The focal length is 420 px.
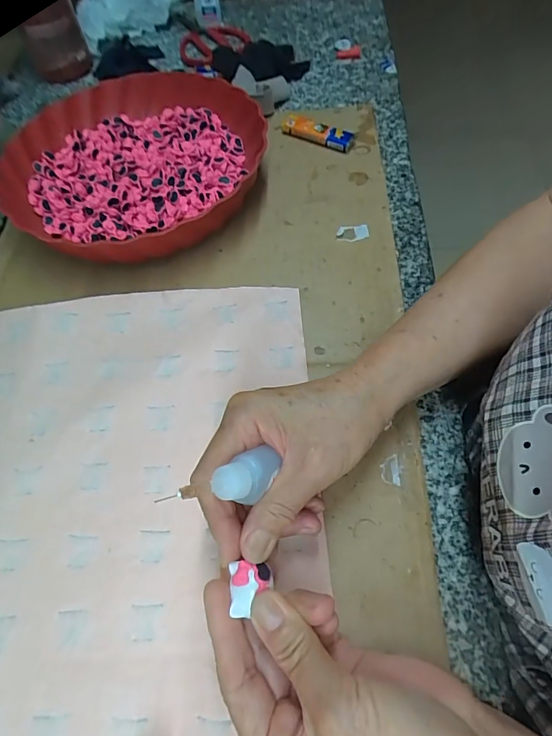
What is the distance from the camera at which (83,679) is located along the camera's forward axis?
225 mm

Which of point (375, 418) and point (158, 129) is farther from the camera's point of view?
point (158, 129)

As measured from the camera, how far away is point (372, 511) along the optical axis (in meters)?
0.262

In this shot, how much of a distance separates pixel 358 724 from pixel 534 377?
0.548 feet

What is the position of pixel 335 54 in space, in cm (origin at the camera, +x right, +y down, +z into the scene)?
(7.7, -40.6, 56.3)

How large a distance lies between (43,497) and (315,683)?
20.8 centimetres

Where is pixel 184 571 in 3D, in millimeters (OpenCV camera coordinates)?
(-55, 122, 249)

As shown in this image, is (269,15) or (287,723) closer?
(287,723)

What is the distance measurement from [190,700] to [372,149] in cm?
48.7

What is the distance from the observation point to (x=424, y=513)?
0.259 metres

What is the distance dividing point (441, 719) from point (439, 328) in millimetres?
195

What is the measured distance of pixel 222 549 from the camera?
0.205 m

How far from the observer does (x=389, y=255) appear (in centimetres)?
37.0

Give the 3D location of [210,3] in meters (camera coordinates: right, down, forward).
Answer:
(-0.091, -0.503, 0.602)

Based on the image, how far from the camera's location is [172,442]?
11.52 inches

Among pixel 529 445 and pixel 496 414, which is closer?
pixel 529 445

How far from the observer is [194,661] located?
0.223m

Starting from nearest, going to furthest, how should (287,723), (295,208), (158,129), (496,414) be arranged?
(287,723) < (496,414) < (295,208) < (158,129)

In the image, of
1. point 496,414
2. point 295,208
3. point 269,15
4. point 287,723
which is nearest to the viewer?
point 287,723

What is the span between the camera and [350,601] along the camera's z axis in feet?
0.774

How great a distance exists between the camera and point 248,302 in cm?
34.9

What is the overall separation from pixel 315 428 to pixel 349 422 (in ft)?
0.060

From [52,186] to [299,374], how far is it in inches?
12.36
